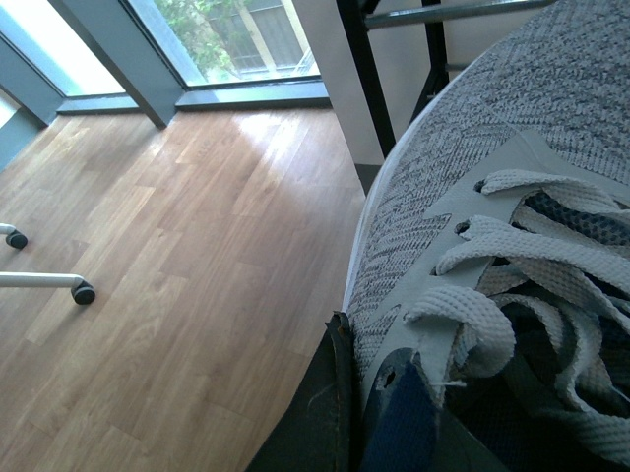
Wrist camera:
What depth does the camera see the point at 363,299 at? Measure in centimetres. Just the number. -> 9.4
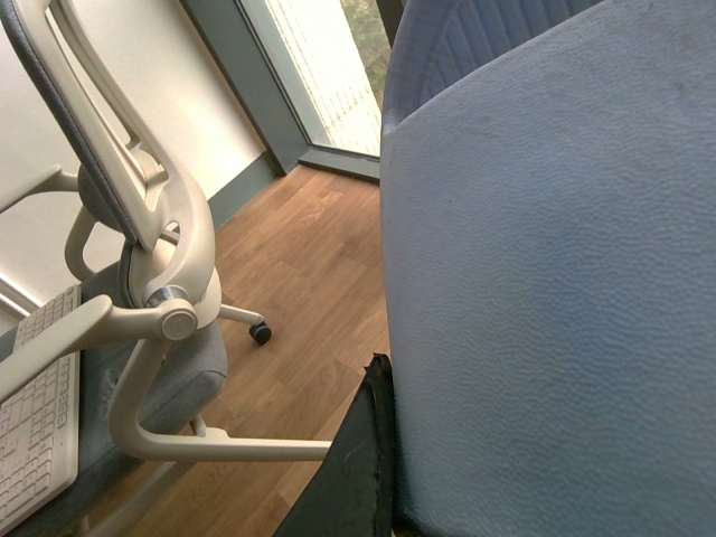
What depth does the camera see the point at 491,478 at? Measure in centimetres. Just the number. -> 6.5
